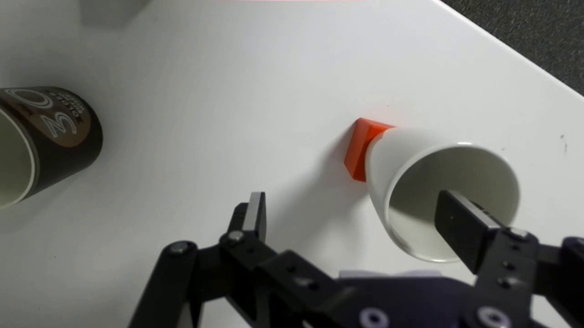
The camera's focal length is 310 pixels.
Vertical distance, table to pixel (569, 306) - 0.22 m.
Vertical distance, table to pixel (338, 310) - 0.25 m.
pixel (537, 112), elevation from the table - 0.00 m.
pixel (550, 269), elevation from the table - 0.21 m.
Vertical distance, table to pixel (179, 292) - 0.23 m.
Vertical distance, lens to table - 0.31 m.
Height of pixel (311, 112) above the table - 0.00 m.
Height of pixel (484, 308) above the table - 0.25 m.
